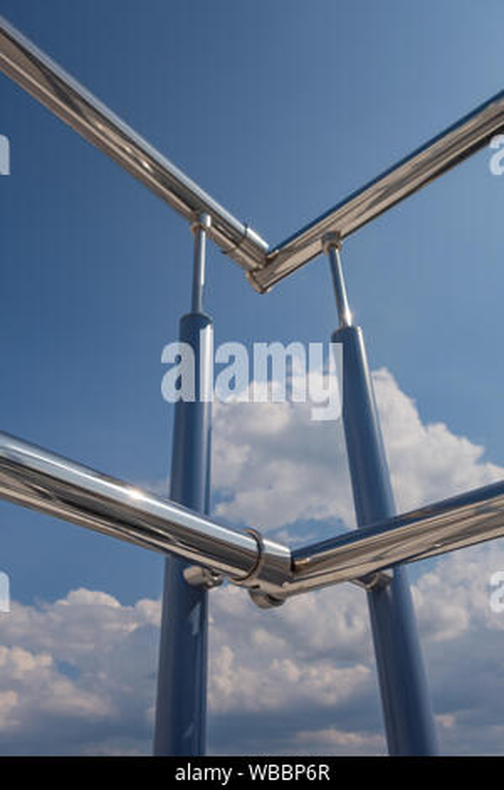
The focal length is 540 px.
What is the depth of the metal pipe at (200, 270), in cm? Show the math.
Edge pixels: (201, 215), (199, 313)
True size ≈ 14.5 cm
Apparent size = √((201 - 199)² + (313 - 215)²) = 98 px
Depth = focal length × true size / apparent size = 540 × 14.5 / 98 = 79.9 cm
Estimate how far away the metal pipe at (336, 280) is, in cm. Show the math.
Edge pixels: (330, 235), (345, 327)
True size ≈ 13.9 cm
Apparent size = √((345 - 330)² + (327 - 235)²) = 93 px
Depth = focal length × true size / apparent size = 540 × 13.9 / 93 = 80.7 cm
